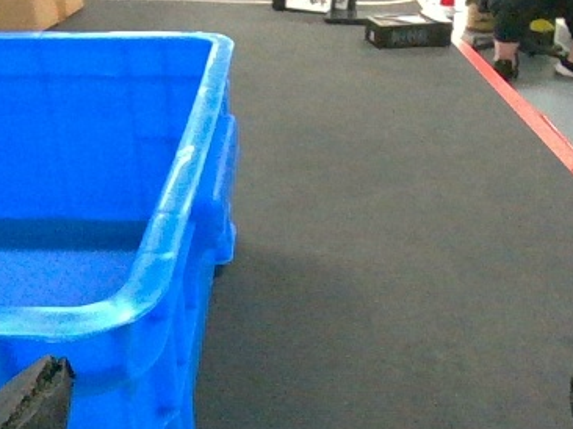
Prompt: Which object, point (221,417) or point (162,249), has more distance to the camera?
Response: Point (221,417).

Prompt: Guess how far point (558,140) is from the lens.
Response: About 78.6 centimeters.

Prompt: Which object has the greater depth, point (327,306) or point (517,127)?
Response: Point (517,127).

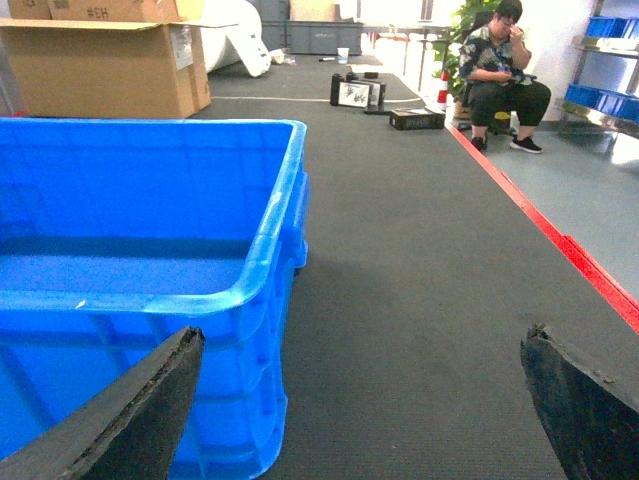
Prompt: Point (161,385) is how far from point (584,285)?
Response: About 55.7 centimeters.

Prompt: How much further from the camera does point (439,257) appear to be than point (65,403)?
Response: About 31.4 centimeters.

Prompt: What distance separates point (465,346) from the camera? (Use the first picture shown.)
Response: About 44.3 centimeters.

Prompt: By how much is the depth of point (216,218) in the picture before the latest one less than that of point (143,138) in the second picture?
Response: 15.5 centimeters.

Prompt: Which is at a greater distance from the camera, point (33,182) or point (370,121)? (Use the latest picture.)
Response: Point (370,121).

